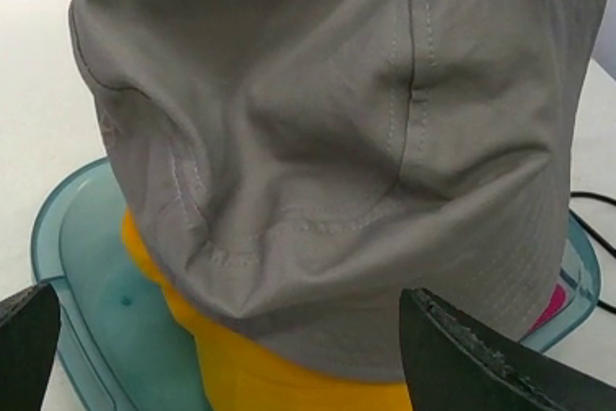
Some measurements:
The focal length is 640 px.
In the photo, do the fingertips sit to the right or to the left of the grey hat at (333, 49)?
left

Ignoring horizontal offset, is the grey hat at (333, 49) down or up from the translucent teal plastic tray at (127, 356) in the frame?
up

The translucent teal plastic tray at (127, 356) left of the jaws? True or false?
True.

